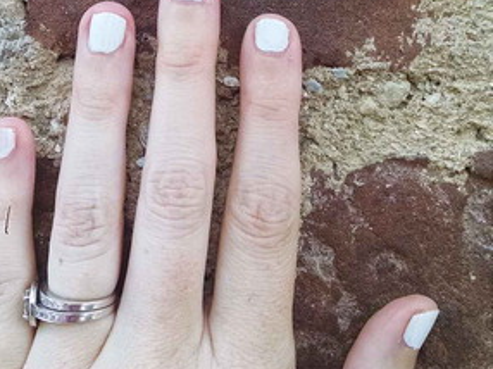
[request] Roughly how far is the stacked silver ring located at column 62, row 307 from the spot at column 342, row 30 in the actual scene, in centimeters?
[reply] 9.1 centimeters
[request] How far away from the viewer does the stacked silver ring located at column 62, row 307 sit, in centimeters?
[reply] 29.6 centimeters
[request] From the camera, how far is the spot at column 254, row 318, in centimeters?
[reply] 29.3 centimeters
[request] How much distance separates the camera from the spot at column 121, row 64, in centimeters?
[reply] 29.1 centimeters
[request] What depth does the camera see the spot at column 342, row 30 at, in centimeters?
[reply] 29.4 centimeters
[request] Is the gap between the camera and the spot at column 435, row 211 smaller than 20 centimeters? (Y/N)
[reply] N
